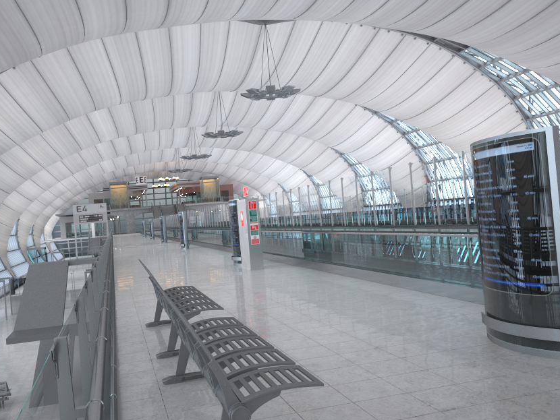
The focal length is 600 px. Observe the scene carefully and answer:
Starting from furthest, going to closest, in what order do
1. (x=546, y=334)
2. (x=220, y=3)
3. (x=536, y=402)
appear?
1. (x=220, y=3)
2. (x=546, y=334)
3. (x=536, y=402)

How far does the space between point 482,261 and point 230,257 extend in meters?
15.7

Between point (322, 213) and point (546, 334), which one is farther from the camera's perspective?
point (322, 213)

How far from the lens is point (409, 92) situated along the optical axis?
4843cm

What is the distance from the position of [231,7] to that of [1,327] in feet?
92.3

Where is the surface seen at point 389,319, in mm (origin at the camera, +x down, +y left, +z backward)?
(1301, -1306, -7141)

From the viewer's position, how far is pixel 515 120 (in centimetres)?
4886

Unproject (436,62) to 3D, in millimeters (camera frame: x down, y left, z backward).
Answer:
(-11236, -11931, -45281)

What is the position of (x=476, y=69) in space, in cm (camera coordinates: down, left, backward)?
(-1077, -1497, -4547)

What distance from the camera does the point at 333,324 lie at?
7.09 m

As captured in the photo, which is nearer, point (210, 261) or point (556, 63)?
point (210, 261)

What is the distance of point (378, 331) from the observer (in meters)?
6.51

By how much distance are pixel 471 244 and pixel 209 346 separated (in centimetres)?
470

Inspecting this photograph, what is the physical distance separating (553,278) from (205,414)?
9.61 ft

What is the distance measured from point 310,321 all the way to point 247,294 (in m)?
3.23

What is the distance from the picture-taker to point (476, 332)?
6081 millimetres

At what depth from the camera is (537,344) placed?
4968 mm

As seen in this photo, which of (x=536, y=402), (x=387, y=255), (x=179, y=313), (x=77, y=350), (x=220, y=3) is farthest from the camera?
(x=220, y=3)

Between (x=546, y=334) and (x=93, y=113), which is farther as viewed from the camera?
(x=93, y=113)

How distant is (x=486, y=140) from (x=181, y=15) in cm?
2628

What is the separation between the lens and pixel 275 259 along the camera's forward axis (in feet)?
56.6

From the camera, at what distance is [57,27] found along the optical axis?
2585cm

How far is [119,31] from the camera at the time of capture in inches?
1167
